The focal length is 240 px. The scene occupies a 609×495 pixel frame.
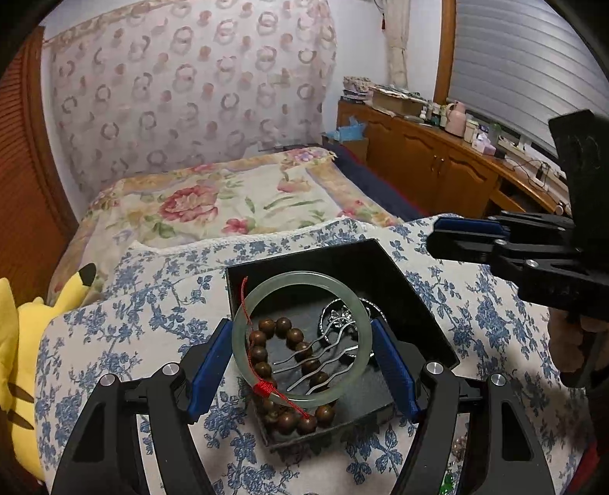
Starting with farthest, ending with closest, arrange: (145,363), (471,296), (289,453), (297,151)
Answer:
(297,151) → (471,296) → (145,363) → (289,453)

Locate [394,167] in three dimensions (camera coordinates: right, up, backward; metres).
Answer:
(0.649, 0.583, -1.559)

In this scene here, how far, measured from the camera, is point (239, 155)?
1850 millimetres

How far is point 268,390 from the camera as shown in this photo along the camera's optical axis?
0.096 meters

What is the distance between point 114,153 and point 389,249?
2.008 metres

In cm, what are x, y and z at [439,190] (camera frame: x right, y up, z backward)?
(83.5, 36.2, -126.9)

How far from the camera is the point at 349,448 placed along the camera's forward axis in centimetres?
12.1

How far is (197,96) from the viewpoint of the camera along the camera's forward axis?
138.3cm

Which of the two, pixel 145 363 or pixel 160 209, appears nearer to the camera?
pixel 145 363

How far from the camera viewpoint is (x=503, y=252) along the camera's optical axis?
94 mm

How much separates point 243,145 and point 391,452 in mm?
2057

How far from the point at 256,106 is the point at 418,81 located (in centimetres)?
136.0

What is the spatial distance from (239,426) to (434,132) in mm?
1623

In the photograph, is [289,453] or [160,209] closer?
[289,453]

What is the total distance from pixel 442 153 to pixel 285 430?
150.6 cm

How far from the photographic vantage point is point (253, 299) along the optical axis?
0.119 m

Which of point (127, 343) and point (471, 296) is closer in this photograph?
point (127, 343)

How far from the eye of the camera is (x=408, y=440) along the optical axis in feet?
0.399

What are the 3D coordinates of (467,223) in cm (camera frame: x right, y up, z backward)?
(11.7, 1.9, -14.1)

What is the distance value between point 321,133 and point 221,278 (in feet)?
6.748

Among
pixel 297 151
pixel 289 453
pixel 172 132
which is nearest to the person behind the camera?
pixel 289 453

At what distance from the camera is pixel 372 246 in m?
0.200

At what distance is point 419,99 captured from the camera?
52.43 inches
